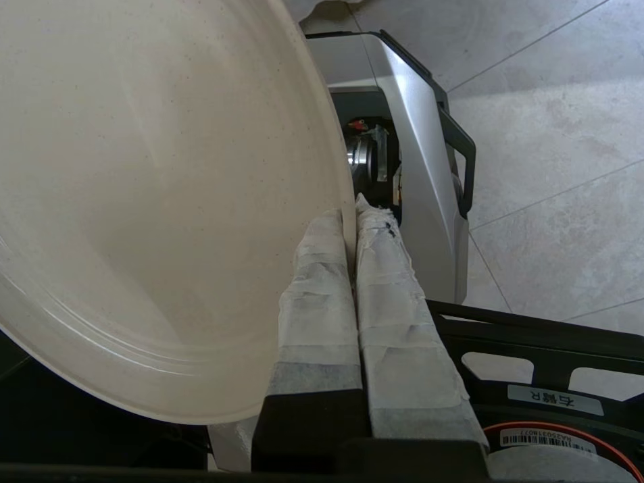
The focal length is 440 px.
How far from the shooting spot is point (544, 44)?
888mm

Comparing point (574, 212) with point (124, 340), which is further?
point (574, 212)

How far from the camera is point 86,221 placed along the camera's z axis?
192 mm

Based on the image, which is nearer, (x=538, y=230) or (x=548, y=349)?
(x=548, y=349)

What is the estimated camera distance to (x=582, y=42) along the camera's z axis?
2.839ft

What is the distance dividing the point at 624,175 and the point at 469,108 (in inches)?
14.25

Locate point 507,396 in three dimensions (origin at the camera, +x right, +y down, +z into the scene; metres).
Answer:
(0.087, 0.072, 0.203)

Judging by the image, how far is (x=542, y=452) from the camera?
182 millimetres

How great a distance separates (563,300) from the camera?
3.667 ft

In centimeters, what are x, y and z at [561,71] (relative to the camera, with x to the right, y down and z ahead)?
(49.4, -35.1, 90.0)

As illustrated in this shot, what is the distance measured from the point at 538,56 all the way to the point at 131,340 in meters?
0.981

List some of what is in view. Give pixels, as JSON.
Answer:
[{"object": "cream plate", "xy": [101, 202]}]

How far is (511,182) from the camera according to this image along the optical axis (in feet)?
3.379

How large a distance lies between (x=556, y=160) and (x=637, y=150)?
152mm

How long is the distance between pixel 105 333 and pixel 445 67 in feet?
3.132

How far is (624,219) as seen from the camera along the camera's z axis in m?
0.984

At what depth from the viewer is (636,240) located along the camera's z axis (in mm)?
996

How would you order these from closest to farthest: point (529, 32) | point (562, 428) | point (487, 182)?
point (562, 428) < point (529, 32) < point (487, 182)
